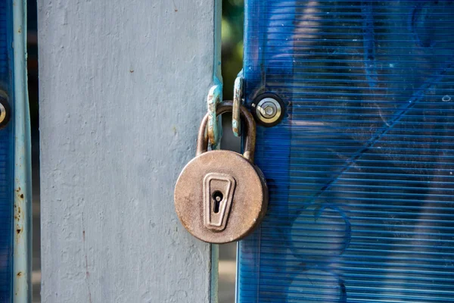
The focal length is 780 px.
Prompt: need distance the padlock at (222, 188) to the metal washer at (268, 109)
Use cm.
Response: 5.4 centimeters

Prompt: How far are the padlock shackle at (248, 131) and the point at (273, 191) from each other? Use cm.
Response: 3.9 centimeters

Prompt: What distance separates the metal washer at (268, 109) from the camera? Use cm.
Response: 45.8 centimeters

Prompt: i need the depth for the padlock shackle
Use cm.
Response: 45.6 centimeters

